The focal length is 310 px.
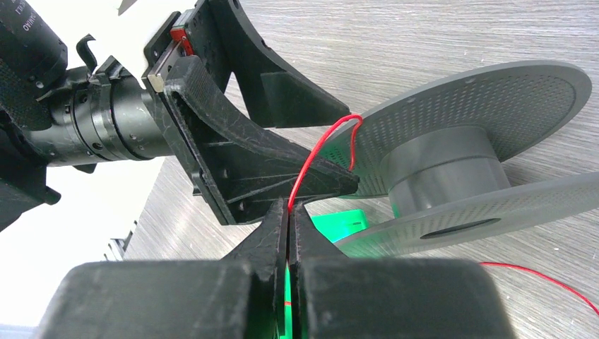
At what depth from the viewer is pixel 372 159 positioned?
8.43 inches

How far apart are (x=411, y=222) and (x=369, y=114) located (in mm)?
63

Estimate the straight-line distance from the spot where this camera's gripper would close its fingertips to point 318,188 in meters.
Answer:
0.039

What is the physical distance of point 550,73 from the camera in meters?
0.157

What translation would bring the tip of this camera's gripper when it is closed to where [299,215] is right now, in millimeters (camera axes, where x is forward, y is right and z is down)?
(-26, 4, -1)

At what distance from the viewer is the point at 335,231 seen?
0.337 meters

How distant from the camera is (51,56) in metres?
0.156

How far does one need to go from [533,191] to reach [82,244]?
0.892m

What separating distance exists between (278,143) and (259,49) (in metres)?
0.077

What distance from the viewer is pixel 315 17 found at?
19.64 inches

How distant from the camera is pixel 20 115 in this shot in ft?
0.531

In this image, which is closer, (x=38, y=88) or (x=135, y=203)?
(x=38, y=88)

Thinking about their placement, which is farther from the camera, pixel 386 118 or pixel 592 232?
pixel 592 232

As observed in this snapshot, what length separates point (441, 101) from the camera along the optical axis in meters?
0.164

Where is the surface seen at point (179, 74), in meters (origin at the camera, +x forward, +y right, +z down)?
(0.121, -0.046, -0.039)

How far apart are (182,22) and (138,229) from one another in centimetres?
67.8

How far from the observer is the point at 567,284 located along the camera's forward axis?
0.249m

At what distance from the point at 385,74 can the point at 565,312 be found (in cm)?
30.2

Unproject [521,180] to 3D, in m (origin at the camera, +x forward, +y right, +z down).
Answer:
(0.282, 0.211, 0.007)

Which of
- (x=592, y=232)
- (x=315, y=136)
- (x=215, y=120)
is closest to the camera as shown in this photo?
(x=215, y=120)

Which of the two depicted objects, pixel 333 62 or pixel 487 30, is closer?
pixel 487 30

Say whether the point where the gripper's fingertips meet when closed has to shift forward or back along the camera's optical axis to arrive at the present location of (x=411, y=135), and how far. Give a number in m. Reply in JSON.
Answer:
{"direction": "forward", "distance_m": 0.042}

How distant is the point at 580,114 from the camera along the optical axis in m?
0.266

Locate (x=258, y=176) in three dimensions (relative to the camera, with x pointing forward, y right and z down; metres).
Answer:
(0.173, -0.021, 0.002)

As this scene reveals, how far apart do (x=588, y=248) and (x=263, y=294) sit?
31.8 centimetres

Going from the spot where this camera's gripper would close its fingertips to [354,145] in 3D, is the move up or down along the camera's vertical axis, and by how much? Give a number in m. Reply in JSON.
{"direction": "up", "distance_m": 0.036}

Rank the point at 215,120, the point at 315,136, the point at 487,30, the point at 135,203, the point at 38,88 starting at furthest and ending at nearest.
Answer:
the point at 135,203 > the point at 315,136 > the point at 487,30 > the point at 38,88 > the point at 215,120
